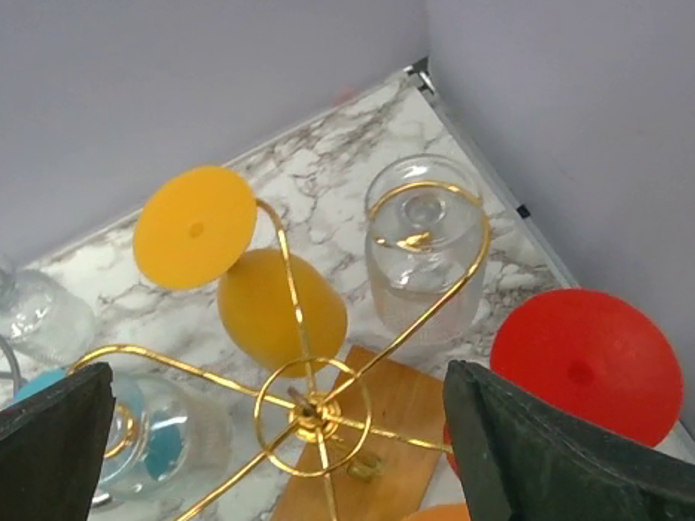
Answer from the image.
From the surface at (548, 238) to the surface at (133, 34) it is 48 cm.
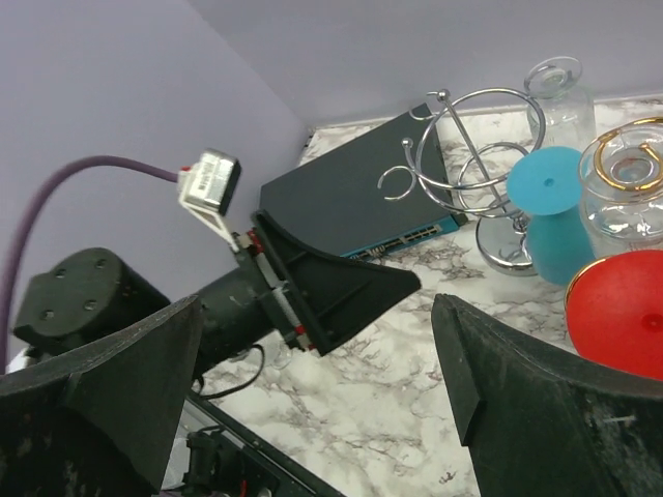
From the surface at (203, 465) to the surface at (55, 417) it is 64 cm.
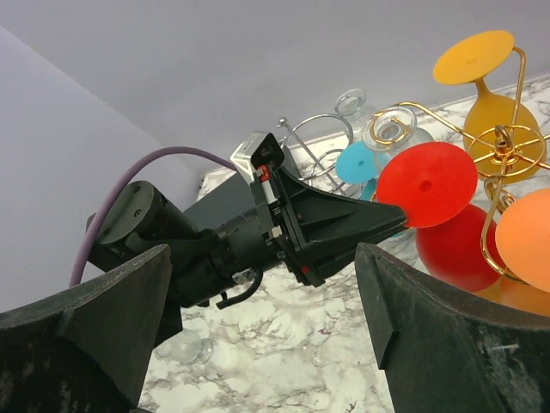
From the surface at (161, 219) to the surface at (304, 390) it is 50 cm.
